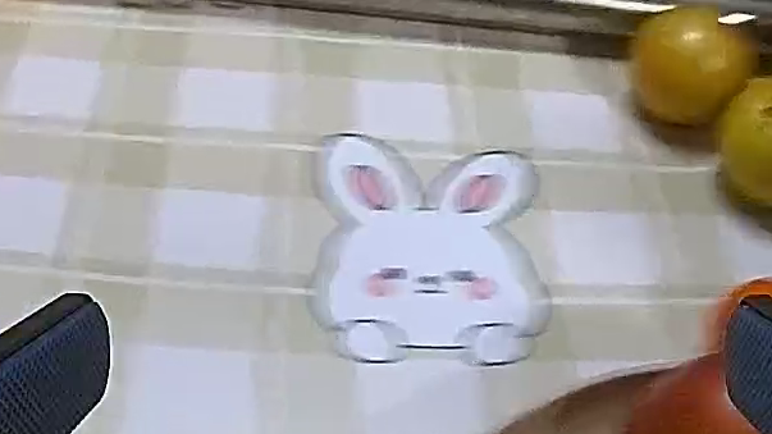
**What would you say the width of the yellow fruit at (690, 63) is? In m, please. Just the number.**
0.044

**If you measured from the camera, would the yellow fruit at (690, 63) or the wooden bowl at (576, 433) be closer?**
wooden bowl

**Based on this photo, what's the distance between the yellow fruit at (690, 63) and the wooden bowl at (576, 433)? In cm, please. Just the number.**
14.6

